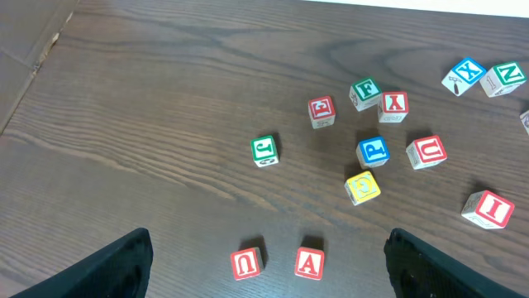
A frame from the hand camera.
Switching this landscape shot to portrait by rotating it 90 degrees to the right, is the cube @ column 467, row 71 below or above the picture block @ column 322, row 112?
Below.
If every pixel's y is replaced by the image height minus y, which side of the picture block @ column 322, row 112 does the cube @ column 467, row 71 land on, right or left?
Right.
